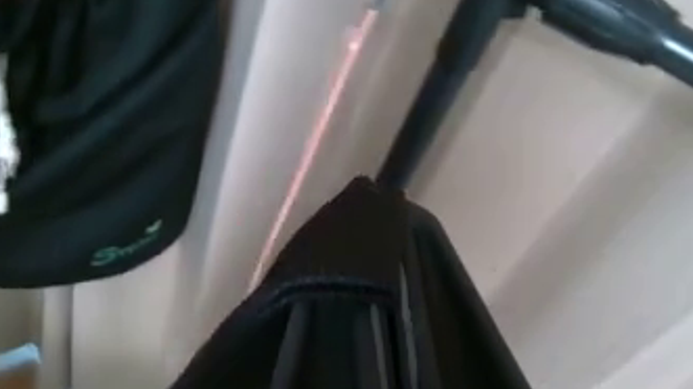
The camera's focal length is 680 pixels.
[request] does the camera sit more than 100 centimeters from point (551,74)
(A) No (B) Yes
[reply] A
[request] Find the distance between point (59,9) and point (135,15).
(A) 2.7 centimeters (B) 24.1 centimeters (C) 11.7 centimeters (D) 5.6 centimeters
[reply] D
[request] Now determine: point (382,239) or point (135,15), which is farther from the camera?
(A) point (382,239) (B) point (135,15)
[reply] B
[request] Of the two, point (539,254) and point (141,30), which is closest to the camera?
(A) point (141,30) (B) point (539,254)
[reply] A
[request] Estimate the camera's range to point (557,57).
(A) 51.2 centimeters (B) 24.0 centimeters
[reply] A
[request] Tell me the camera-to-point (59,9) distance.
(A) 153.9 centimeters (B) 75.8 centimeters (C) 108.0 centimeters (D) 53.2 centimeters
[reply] D
